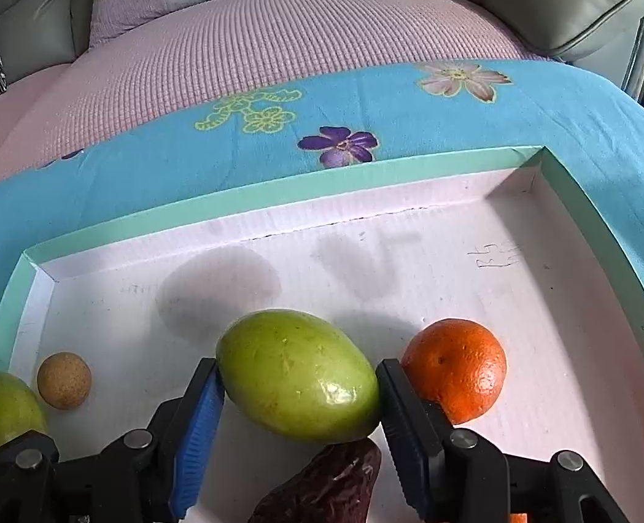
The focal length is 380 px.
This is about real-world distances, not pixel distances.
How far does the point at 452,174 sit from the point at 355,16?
1.017 ft

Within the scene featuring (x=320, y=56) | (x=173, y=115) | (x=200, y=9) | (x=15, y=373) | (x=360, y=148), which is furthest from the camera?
(x=200, y=9)

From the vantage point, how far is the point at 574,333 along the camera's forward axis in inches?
5.33

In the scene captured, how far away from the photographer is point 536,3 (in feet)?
1.033

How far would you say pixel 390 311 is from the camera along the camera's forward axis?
0.154m

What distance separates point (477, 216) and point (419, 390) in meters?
0.104

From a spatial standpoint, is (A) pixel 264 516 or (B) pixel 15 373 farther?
(B) pixel 15 373

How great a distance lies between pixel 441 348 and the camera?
112 millimetres

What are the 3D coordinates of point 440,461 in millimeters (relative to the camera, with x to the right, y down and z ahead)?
(27, 44, 72)

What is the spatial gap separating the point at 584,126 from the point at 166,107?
366mm

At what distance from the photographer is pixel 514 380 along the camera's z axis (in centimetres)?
12.8

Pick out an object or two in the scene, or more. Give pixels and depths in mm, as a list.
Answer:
- wrinkled dark brown avocado-shaped fruit (309, 519): 85 mm
- pale pink floor (300, 281): 167 mm

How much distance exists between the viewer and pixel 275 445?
125mm

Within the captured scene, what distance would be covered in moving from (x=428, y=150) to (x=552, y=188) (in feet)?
0.262

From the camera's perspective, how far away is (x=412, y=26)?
35.2cm

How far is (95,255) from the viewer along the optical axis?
17.5 centimetres

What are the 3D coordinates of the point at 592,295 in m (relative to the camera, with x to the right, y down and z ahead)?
(0.126, 0.015, 0.142)

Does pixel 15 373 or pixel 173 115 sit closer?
pixel 15 373
